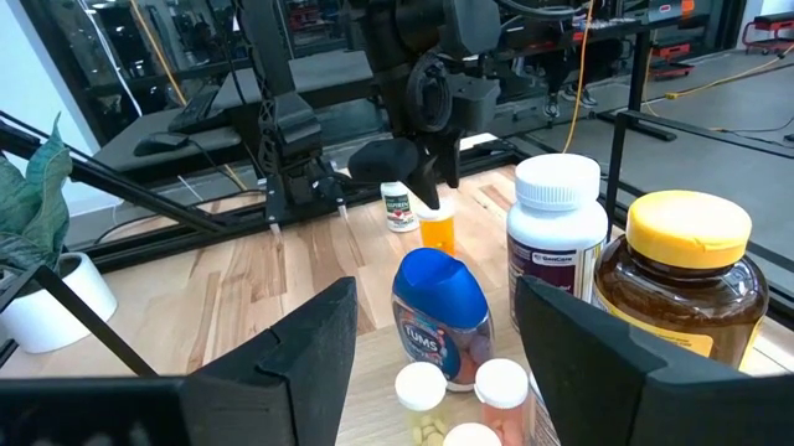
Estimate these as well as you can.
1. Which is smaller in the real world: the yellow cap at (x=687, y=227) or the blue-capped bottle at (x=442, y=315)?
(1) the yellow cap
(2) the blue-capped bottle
1
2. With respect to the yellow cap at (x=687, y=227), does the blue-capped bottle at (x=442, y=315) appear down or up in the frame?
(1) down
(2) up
1
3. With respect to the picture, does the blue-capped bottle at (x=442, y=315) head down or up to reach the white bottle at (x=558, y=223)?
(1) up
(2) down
1
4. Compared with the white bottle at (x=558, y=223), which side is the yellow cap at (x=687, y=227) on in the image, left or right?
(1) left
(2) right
2
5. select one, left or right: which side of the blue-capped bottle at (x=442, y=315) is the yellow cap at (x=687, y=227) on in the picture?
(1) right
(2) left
1
